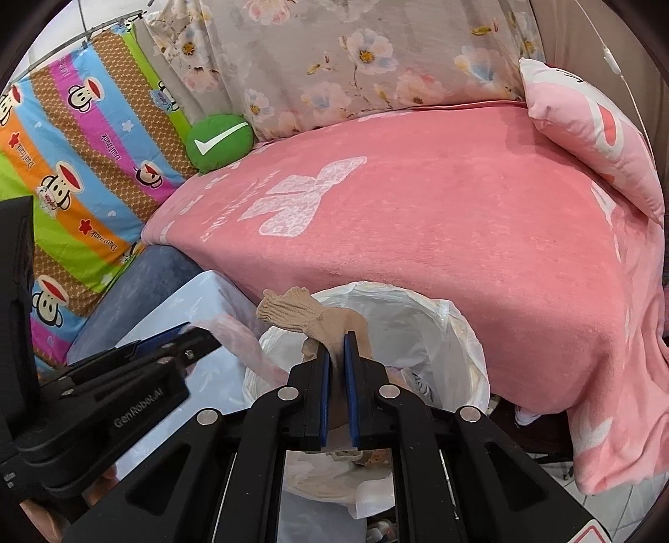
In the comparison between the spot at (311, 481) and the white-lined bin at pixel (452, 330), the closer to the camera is the spot at (311, 481).
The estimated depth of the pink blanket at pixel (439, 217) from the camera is 0.311 m.
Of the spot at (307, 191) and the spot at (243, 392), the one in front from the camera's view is the spot at (243, 392).
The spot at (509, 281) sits 0.219 m from the camera.
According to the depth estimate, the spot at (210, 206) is 0.689 m from the camera.
